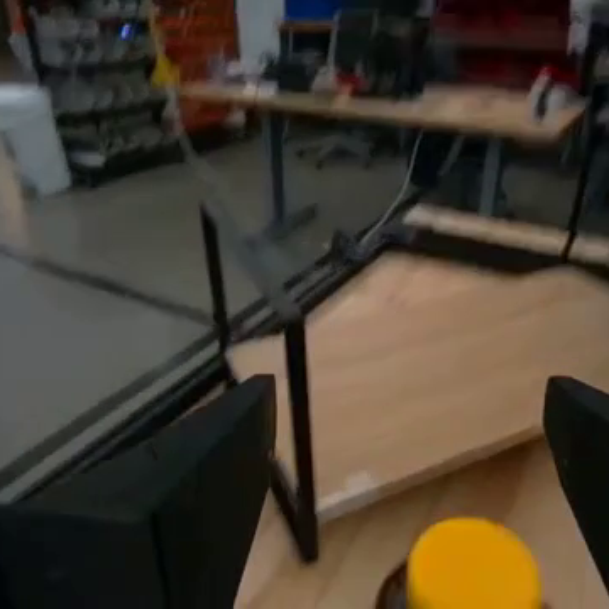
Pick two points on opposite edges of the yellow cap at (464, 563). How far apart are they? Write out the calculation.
Real size: about 2.5 cm
Endpoints: (408, 563), (535, 563)
Apparent size = 535 - 408 = 127 px
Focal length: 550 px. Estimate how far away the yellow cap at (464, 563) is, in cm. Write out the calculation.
Distance from the camera = focal length * real size / apparent size = 550 * 2.5 / 127 = 10.8 cm
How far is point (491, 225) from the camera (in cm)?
84.0
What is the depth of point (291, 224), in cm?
285.1
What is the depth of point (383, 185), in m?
3.522
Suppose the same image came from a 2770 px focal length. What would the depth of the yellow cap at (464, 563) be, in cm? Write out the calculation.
Distance from the camera = focal length * real size / apparent size = 2770 * 2.5 / 127 = 54.5 cm
